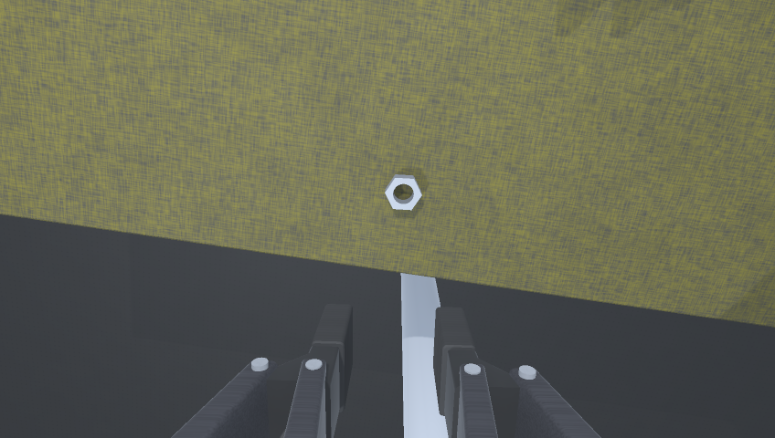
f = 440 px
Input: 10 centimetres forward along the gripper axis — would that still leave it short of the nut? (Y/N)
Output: Y
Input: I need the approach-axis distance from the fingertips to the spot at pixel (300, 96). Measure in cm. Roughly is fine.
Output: 29 centimetres
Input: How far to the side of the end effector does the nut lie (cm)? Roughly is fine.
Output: 1 centimetre right
